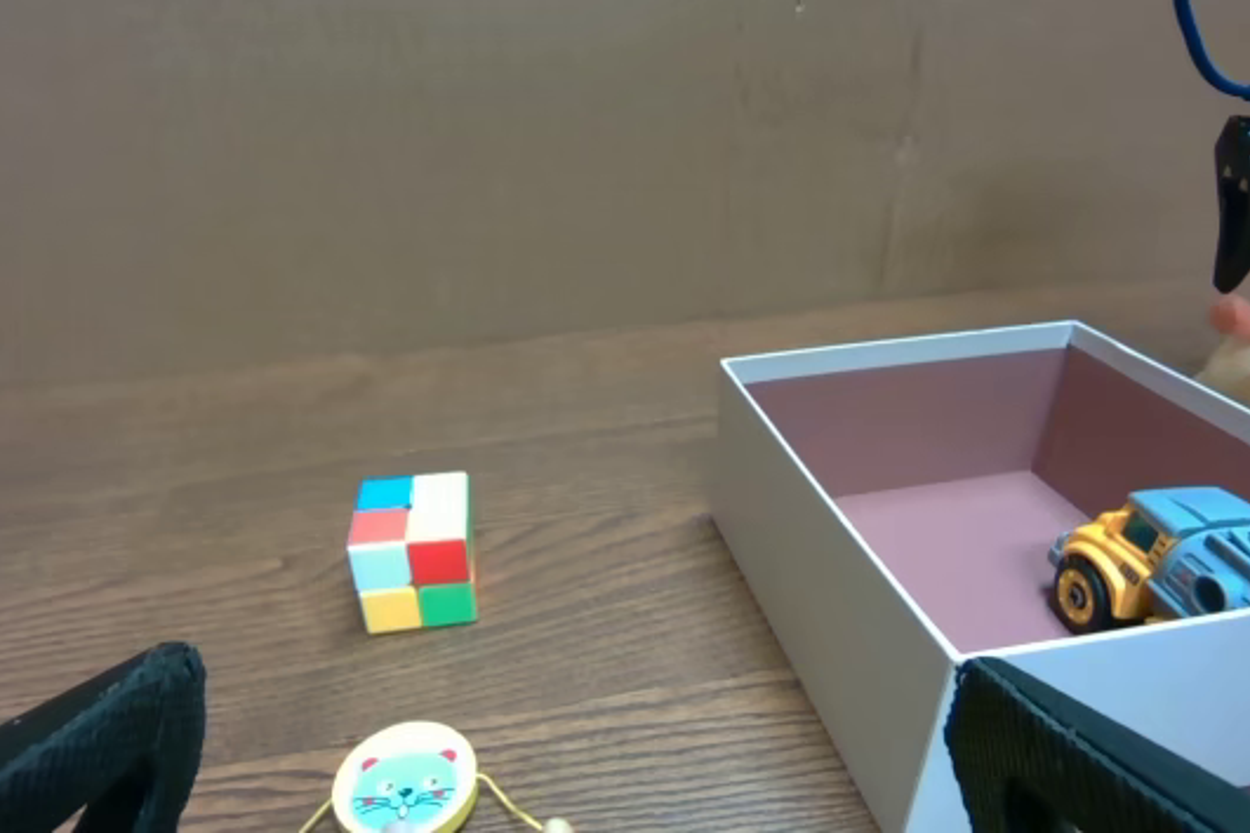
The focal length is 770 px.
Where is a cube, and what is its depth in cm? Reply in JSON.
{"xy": [408, 525], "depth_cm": 32.4}
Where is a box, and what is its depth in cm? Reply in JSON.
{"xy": [926, 448], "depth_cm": 41.0}
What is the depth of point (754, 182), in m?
0.591
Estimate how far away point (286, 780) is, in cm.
27.7
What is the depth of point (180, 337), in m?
0.572
